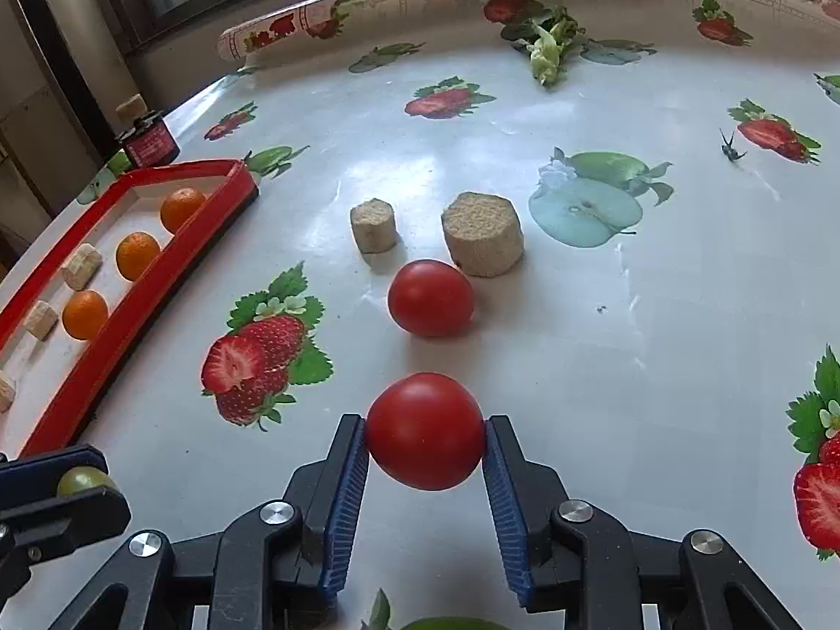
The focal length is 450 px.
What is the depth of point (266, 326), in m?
0.22
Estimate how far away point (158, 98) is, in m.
1.74
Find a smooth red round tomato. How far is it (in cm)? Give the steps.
Pixel: (424, 427)
Opposite edges: (385, 390), (468, 474)
Span in the image = sqrt((468 - 385)^2 + (474 - 390)^2) = 118 px
Real span: about 3.1 cm
Depth = focal length * real span / span in the image = 450 * 3.1 / 118 = 11.8 cm
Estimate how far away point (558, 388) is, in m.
0.16
